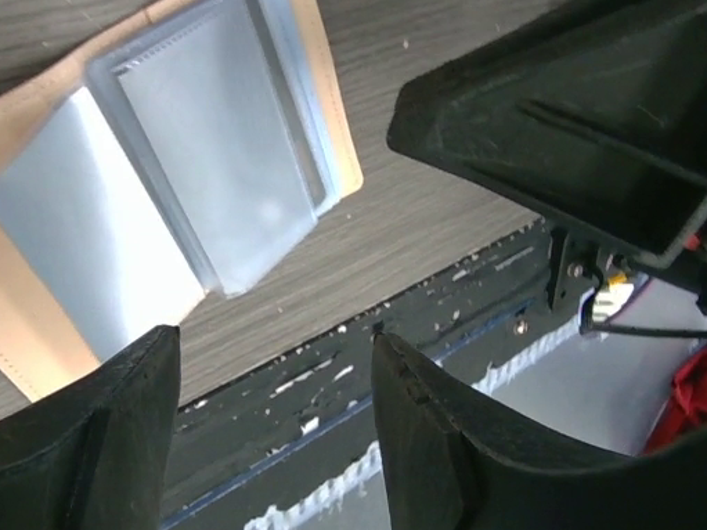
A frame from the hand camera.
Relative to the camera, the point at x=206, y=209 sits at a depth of 20 centimetres.
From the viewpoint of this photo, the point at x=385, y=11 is 24 centimetres away.
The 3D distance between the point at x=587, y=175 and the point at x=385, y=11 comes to 12 centimetres.
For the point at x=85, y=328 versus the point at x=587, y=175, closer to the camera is the point at x=587, y=175.
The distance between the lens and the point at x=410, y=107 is 16 centimetres.
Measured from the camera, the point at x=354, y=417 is 34 centimetres away.
